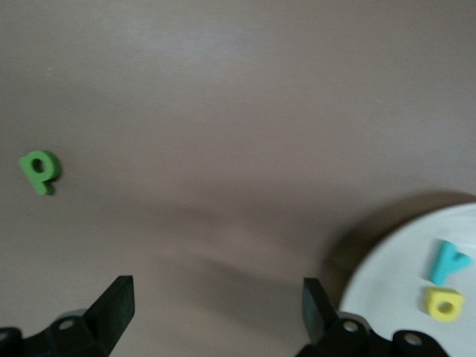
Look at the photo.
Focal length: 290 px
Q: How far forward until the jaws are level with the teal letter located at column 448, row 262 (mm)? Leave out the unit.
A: 51
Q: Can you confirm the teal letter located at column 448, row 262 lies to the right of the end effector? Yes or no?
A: Yes.
